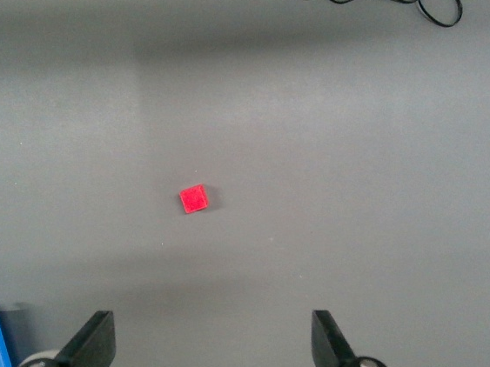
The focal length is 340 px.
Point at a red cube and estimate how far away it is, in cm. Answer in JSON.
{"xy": [194, 197], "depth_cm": 57.0}
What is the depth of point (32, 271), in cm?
60.4
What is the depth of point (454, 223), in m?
0.580
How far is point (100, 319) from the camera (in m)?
0.138
